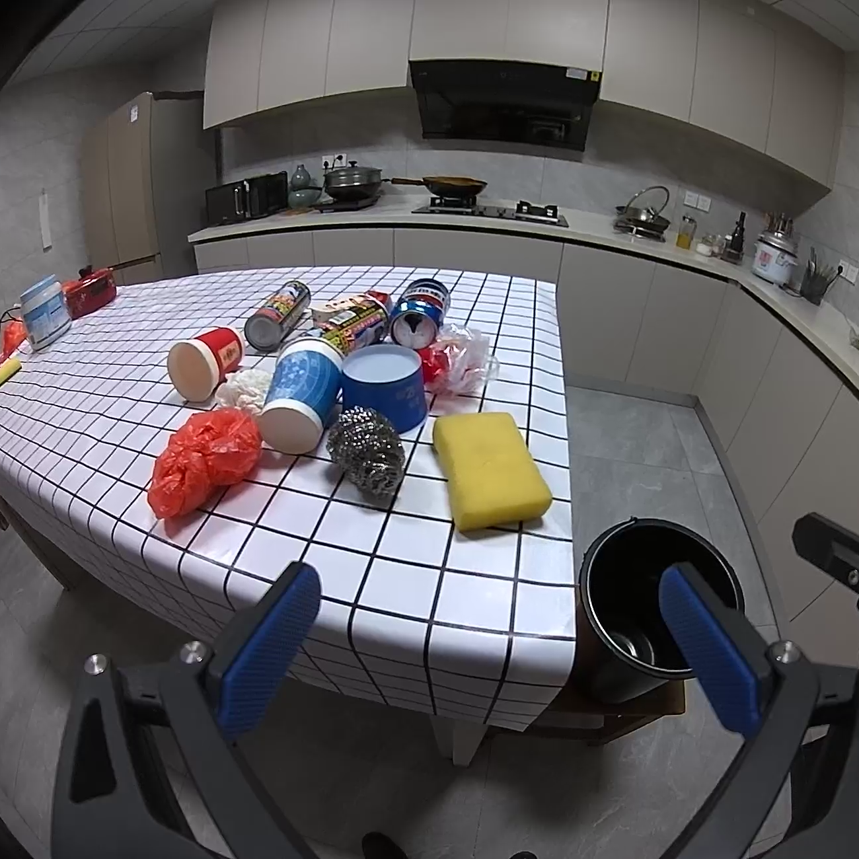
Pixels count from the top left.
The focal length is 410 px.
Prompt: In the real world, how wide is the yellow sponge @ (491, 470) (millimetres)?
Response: 66mm.

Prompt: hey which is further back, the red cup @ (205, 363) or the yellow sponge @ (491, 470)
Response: The red cup.

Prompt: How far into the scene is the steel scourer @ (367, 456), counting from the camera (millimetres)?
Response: 268mm.

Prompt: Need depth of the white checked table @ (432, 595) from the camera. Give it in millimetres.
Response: 232mm.

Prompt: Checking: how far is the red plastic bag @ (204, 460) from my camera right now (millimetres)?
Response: 245mm.

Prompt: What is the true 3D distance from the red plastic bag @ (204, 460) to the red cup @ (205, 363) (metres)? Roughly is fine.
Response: 0.15m.

